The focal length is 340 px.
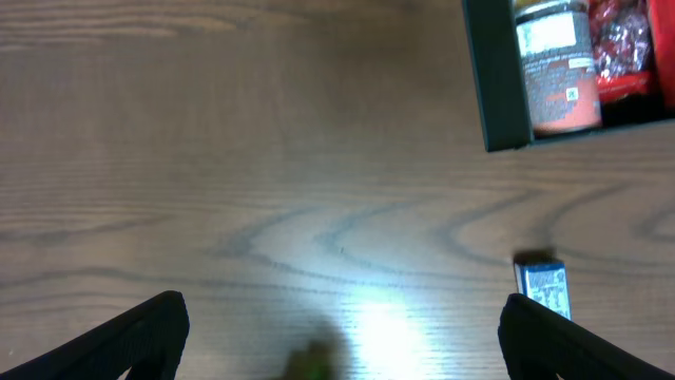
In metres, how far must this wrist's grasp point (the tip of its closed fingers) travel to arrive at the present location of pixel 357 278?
0.254

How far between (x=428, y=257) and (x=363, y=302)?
0.261 feet

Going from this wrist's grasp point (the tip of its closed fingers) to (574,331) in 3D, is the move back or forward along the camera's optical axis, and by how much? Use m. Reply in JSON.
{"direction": "back", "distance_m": 0.027}

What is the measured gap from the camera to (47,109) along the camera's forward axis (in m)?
0.351

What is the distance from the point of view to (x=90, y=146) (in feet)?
1.150

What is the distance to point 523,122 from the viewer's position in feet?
0.845

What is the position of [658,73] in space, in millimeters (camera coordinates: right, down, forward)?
(263, -96, 279)

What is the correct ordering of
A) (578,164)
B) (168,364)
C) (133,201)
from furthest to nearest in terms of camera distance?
1. (133,201)
2. (578,164)
3. (168,364)

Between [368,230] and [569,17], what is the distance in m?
0.237

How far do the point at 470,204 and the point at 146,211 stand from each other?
1.075 ft

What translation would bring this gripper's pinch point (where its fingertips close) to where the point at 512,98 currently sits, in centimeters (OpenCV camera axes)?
(13.7, -10.6, 17.3)

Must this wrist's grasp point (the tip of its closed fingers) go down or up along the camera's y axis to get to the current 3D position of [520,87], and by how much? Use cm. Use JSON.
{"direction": "up", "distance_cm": 11.0}

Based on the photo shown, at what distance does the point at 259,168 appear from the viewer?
1.120ft

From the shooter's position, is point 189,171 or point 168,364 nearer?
point 168,364

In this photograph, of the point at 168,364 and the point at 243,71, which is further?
the point at 243,71

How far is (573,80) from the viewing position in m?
0.255

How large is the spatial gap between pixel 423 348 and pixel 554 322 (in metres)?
0.303

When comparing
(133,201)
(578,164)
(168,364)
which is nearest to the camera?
(168,364)

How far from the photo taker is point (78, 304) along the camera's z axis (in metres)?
0.361

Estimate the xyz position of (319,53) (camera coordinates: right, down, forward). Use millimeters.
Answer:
(-19, -133, 332)

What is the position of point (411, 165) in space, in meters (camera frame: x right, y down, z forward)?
(0.071, -0.024, 0.334)

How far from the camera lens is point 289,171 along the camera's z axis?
340 mm

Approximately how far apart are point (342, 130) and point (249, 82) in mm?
103

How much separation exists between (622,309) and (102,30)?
58.7 centimetres

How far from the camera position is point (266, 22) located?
1.094 ft

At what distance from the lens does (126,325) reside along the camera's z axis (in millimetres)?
73
